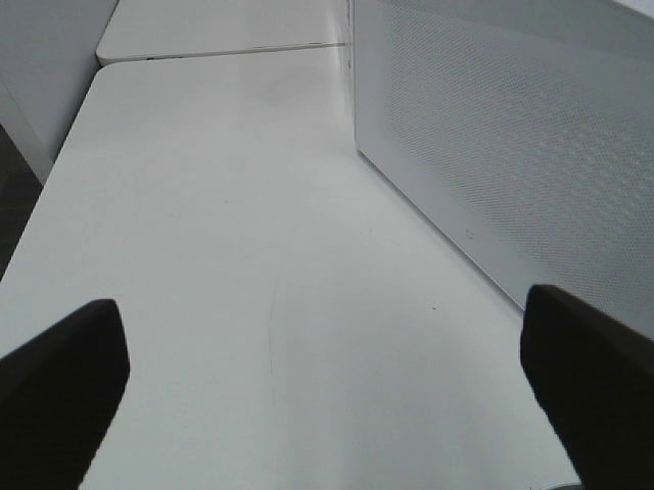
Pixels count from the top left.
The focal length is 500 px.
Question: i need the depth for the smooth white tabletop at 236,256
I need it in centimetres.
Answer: About 45.3 cm

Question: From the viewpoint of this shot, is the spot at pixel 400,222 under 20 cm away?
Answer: No

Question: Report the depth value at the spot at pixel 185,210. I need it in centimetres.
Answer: About 49.9 cm

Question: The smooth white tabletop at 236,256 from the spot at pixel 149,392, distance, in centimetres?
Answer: About 13.4 cm

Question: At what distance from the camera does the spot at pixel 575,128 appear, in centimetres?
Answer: About 27.9 cm

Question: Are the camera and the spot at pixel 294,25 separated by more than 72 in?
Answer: No

